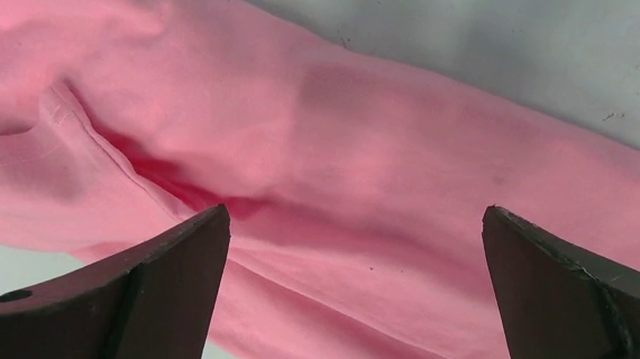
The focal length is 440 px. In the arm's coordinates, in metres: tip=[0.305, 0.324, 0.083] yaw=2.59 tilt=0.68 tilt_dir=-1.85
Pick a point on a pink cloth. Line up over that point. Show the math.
Pink cloth: pixel (365, 184)
Where the gripper would land: (383, 172)
Offset right in the picture ≈ -0.009 m
Offset up in the picture ≈ -0.007 m
Picture right, in the arm's axes = (cos(yaw), sin(yaw)) = (cos(2.59), sin(2.59)) = (-0.852, 0.524)
Picture up, in the arm's axes = (-sin(yaw), cos(yaw)) = (-0.524, -0.852)
Move = offset right * picture right + offset up * picture up = -0.009 * (-0.852, 0.524) + (-0.007) * (-0.524, -0.852) = (0.011, 0.001) m
New position = tip + move = (0.305, 0.324) + (0.011, 0.001) = (0.316, 0.325) m
Distance to move = sqrt(0.011^2 + 0.001^2) = 0.011 m
Lined up already (within 0.02 m)? 0.011 < 0.02, so yes
